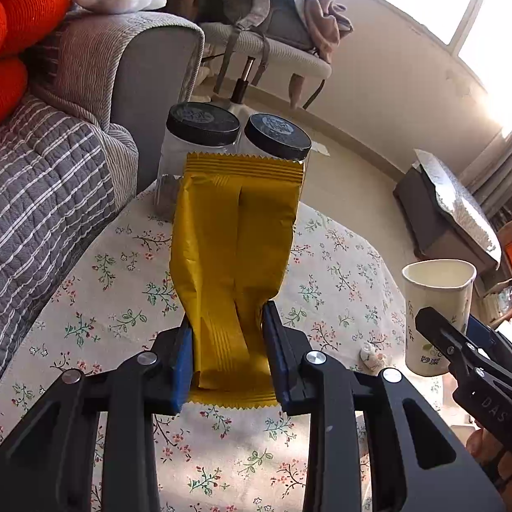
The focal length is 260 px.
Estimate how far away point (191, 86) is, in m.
0.399
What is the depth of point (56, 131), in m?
0.220
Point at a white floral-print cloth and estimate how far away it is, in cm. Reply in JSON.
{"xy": [121, 289], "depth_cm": 28.2}
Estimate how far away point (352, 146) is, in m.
1.488
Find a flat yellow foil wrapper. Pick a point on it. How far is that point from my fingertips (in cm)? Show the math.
Where the fingertips would meet: pixel (231, 314), depth ≈ 13.1 cm
Flat yellow foil wrapper: pixel (236, 239), depth ≈ 10.9 cm
Forward = object depth - fingertip depth = 10.9 - 13.1 = -2.2 cm
Right of the fingertips ≈ 0.2 cm
Down from the fingertips ≈ -3.8 cm
Total distance = √(forward² + right² + down²) = √((-2.2)² + 0.2² + (-3.8)²) = 4.4 cm
